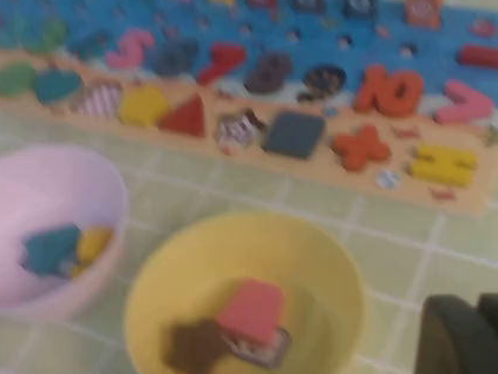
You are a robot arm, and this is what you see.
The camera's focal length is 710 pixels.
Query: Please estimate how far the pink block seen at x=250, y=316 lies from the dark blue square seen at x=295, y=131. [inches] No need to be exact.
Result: Close to 6 in.
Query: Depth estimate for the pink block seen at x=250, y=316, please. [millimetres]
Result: Roughly 386 mm from the viewpoint.
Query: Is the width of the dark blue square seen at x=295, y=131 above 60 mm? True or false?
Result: false
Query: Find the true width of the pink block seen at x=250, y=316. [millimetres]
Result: It measures about 29 mm.
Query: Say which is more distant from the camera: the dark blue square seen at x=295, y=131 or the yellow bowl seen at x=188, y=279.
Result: The dark blue square is deeper.
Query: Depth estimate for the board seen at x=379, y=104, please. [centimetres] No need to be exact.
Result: It's about 47 cm away.
